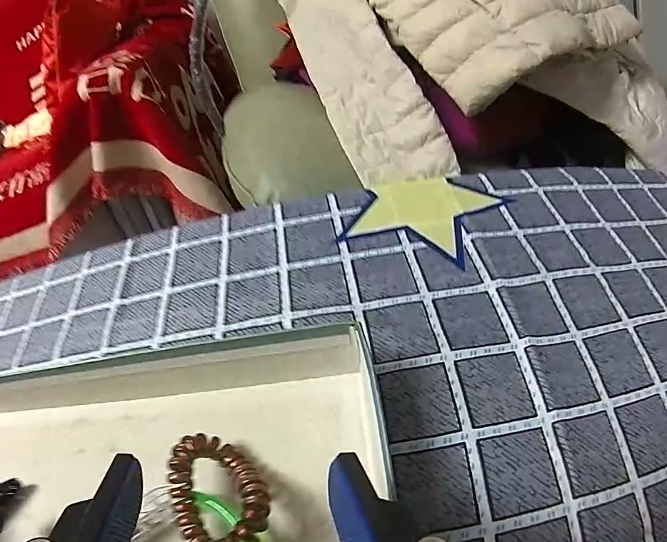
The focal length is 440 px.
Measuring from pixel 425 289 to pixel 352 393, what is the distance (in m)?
0.080

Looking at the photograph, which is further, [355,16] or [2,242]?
[2,242]

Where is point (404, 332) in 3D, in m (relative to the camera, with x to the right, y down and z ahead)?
(0.037, 0.031, 0.226)

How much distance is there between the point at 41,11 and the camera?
100.9 cm

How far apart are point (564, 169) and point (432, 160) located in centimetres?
17.1

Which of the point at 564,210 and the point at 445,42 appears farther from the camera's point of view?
the point at 445,42

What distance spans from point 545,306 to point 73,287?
32.3cm

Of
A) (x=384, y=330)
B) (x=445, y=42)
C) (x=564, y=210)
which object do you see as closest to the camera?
(x=384, y=330)

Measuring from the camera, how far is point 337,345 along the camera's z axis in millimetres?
195

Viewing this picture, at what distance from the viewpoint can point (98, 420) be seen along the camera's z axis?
0.199 meters

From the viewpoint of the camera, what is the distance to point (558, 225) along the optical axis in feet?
0.919

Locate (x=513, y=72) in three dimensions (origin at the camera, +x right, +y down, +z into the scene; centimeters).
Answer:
(19.8, -21.3, 40.4)

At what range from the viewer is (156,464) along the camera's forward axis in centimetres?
17.9

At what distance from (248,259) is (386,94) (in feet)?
1.054

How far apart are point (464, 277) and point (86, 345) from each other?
23.9 centimetres

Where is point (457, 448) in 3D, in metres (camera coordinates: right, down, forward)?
(0.057, 0.073, 0.175)

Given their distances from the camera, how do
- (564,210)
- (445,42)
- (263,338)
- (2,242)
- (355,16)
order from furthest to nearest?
(2,242) > (355,16) > (445,42) > (564,210) > (263,338)

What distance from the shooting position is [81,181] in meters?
0.726

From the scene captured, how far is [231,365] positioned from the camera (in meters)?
0.198

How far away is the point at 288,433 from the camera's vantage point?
0.188 m

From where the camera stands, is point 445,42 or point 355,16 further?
point 355,16

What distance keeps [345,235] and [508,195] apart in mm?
128

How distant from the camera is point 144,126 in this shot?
0.708 meters
